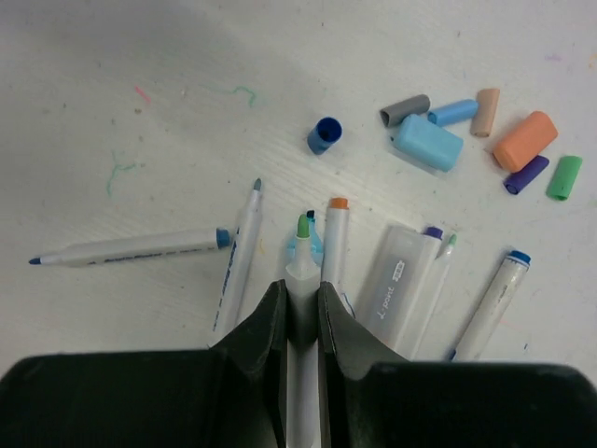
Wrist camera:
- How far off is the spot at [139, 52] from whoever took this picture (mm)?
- 215 mm.
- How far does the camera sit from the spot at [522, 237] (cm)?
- Estimated at 25.8 cm.
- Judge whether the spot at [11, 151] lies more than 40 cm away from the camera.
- No.
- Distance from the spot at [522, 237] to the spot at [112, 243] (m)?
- Just about 0.272 m.
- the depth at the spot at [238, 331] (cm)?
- Approximately 9.9 cm.
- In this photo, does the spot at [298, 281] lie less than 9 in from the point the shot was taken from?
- Yes.
